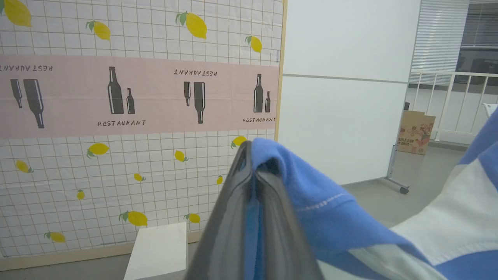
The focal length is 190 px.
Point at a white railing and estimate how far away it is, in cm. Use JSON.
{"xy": [445, 109], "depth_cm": 278.2}
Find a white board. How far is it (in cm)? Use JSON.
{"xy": [348, 55], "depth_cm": 120.6}
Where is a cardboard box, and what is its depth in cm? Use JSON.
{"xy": [417, 123], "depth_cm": 244.4}
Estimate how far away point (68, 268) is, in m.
0.824
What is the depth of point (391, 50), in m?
1.310
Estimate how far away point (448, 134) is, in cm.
279.9
